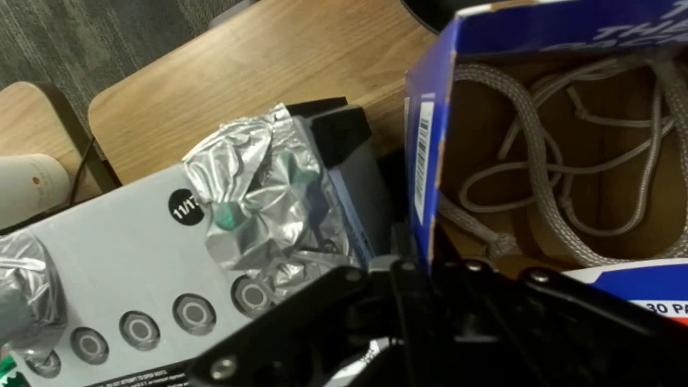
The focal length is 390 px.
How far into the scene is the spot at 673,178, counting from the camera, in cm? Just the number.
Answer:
32.8
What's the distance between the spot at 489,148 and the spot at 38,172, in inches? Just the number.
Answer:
17.9
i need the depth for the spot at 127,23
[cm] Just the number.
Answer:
131.4
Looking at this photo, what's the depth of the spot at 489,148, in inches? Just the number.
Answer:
13.8
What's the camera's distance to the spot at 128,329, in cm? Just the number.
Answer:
22.2
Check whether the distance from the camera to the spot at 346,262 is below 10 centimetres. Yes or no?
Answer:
no
